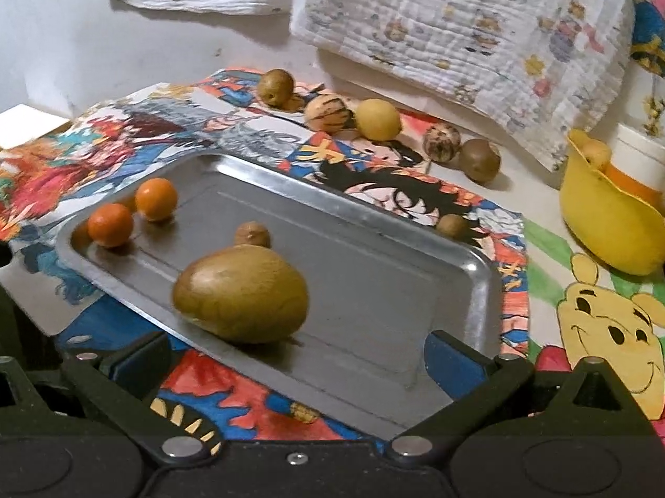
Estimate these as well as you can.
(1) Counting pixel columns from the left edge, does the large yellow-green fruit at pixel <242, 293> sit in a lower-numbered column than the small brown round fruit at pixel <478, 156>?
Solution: yes
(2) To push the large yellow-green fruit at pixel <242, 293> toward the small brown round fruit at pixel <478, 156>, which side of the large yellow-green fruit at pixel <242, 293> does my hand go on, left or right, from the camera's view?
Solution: left
